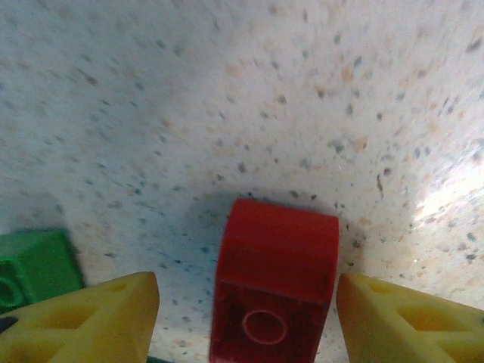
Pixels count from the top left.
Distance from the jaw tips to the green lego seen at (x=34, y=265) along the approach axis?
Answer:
1.1 centimetres
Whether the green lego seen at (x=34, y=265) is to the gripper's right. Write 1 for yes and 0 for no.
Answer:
0
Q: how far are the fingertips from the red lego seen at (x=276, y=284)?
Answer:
1.6 centimetres
